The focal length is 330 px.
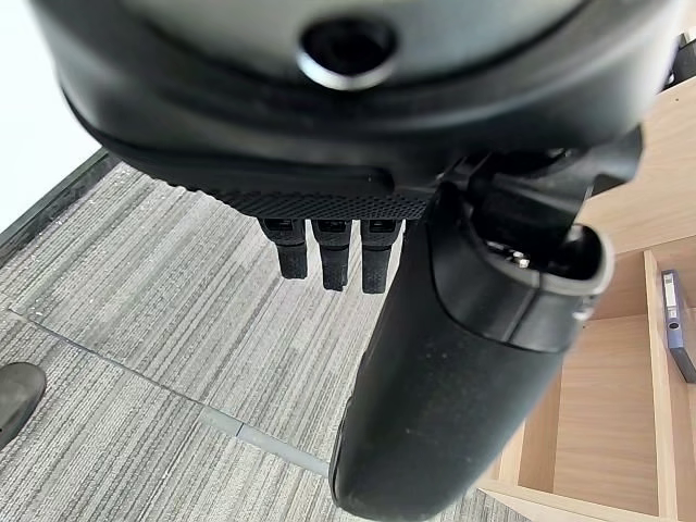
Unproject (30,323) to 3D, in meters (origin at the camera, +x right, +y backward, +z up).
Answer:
(-0.461, -0.448, -0.068)

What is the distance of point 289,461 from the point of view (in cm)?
61.2

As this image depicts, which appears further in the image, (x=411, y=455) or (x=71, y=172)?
(x=71, y=172)

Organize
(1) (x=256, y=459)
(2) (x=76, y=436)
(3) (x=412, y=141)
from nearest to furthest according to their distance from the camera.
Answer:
(3) (x=412, y=141) → (2) (x=76, y=436) → (1) (x=256, y=459)

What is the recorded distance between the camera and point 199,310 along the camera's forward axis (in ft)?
1.893

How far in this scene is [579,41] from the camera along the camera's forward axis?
40mm

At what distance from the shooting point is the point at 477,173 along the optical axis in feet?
0.186

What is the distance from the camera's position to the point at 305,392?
664 millimetres

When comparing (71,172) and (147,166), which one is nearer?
(147,166)

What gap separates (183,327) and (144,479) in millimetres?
224

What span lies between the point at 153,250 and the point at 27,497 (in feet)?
1.203

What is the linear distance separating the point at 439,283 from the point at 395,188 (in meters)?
0.021

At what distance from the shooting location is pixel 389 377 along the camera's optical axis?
0.063 metres

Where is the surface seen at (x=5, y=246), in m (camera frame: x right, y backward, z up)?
(-0.498, -0.448, 0.039)

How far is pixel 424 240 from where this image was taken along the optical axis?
56mm

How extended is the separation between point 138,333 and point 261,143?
0.587m

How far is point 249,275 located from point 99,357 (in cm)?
26.0

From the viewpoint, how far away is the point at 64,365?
0.459 meters

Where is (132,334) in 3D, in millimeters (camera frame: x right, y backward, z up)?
(-362, -512, -93)

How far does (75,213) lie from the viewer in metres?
0.504

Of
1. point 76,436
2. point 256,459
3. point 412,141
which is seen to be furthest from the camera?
point 256,459

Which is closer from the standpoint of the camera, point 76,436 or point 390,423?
point 390,423

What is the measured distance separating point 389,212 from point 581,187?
0.145ft
